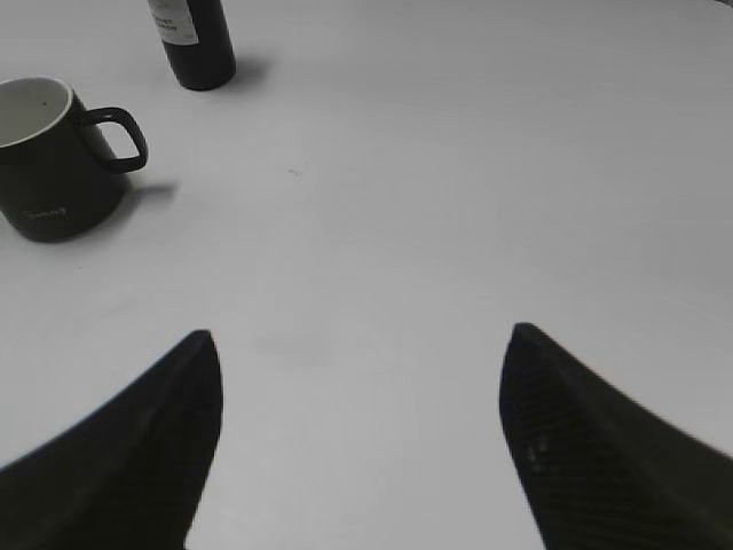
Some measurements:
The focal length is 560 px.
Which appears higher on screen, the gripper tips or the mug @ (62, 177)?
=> the mug @ (62, 177)
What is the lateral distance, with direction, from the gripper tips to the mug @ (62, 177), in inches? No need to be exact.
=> 8 to the left
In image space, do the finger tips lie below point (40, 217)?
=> yes
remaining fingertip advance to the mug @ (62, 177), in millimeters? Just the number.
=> 279
